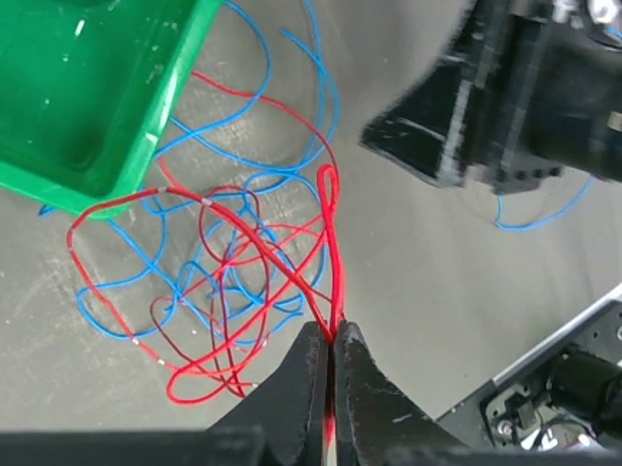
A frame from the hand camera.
The distance from the camera to point (541, 265) minus the distance to point (316, 81) comes out to 13.3 cm.
Between point (541, 265) and point (7, 157), the distance is 43.4 cm.
The estimated depth of point (217, 307) from the camera is 37.4 cm.
In this image, the depth of point (7, 157) is roughly 26.7 cm.
